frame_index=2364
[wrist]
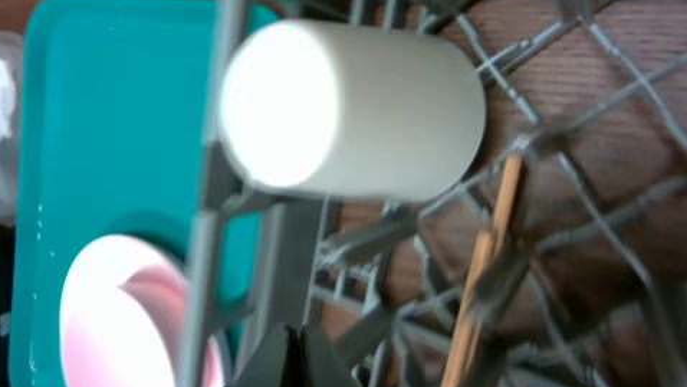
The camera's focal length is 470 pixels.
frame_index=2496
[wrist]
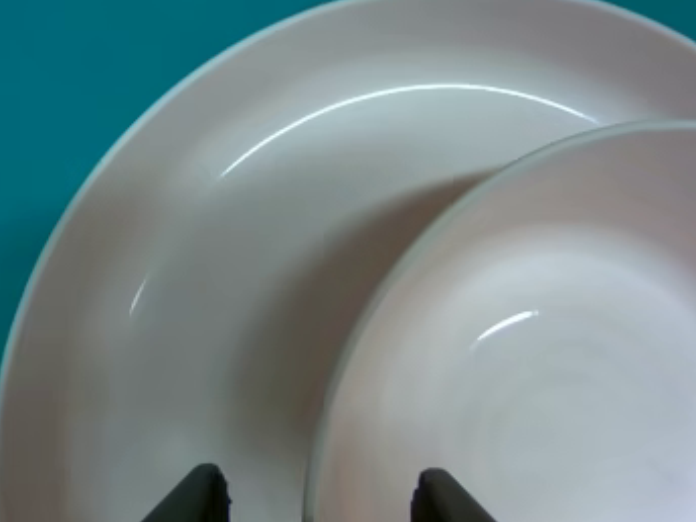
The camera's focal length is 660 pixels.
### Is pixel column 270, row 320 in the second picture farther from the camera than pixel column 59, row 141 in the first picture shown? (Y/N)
N.

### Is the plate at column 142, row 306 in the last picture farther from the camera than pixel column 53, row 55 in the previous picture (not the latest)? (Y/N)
N.

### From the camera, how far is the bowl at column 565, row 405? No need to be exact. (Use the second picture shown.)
146 mm.

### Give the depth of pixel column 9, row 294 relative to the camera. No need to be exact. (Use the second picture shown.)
137 mm.

